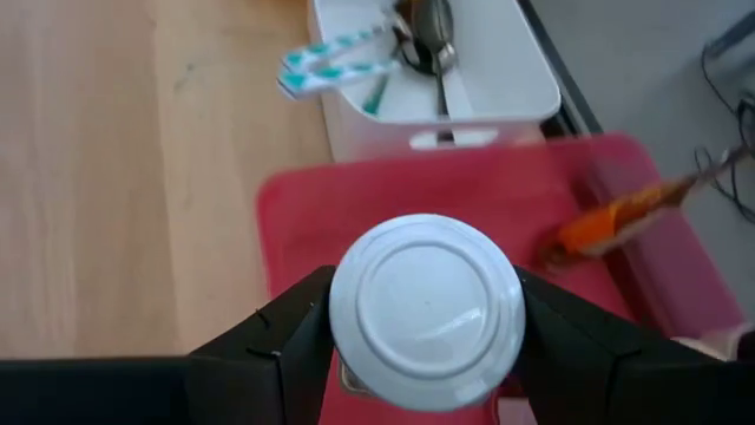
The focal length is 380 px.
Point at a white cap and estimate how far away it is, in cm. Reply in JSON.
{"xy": [355, 355], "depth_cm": 7.9}
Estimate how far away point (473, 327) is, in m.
0.081
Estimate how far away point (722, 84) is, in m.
1.958
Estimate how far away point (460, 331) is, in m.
0.080
